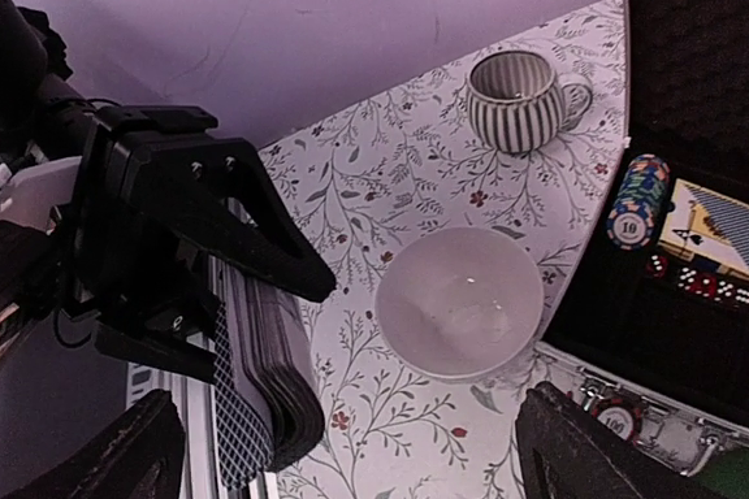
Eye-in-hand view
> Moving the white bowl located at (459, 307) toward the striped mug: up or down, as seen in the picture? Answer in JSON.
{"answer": "up"}
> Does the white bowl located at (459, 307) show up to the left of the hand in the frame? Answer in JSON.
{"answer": false}
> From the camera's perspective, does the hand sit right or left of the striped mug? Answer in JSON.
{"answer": "left"}
